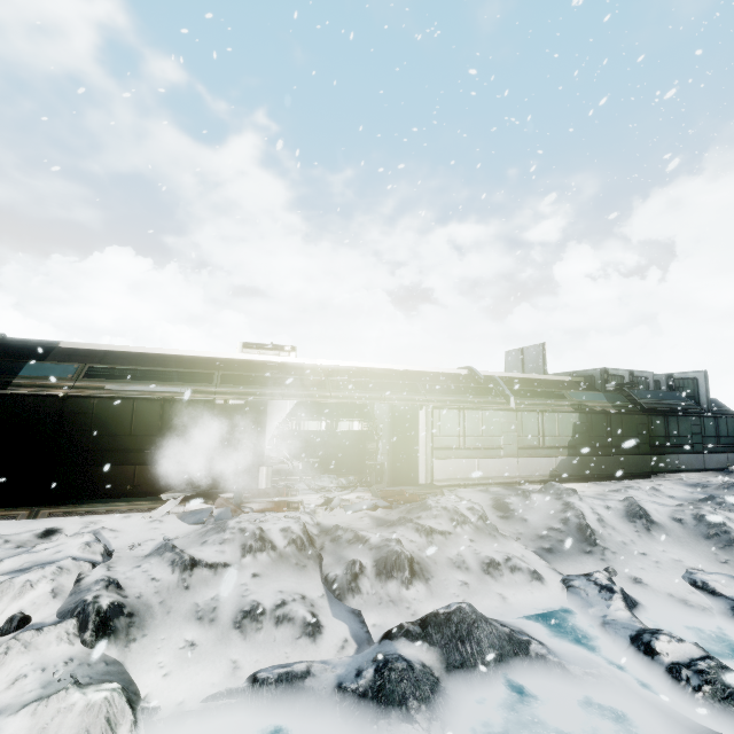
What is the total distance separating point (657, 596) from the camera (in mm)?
7387

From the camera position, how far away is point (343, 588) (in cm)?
661

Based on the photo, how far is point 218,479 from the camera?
10.7m

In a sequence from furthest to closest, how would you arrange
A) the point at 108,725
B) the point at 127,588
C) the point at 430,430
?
the point at 430,430 > the point at 127,588 > the point at 108,725

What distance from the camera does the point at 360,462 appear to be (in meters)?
18.5

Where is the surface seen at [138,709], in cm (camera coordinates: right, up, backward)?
(-268, -401, -430)

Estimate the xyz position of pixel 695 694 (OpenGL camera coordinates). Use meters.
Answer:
(4.26, -4.25, -4.76)

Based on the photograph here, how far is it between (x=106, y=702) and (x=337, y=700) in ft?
8.39

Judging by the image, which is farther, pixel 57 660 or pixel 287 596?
pixel 287 596

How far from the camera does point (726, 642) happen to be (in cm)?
625

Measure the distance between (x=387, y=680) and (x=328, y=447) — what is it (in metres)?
15.4

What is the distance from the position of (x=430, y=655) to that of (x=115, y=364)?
1198 centimetres

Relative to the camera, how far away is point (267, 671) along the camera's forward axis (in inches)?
193

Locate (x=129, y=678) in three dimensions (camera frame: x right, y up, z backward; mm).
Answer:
(-2991, -3914, -4613)

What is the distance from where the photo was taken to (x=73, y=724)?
368 centimetres

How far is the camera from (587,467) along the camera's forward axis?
15.0 m

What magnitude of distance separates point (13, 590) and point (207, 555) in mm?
2536

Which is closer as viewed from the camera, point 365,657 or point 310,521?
point 365,657

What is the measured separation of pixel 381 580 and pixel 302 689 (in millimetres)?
2406

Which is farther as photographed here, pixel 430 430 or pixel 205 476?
pixel 430 430

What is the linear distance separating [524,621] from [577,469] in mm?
10003

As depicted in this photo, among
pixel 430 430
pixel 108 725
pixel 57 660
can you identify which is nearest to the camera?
pixel 108 725

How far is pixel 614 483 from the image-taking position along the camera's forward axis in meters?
15.0
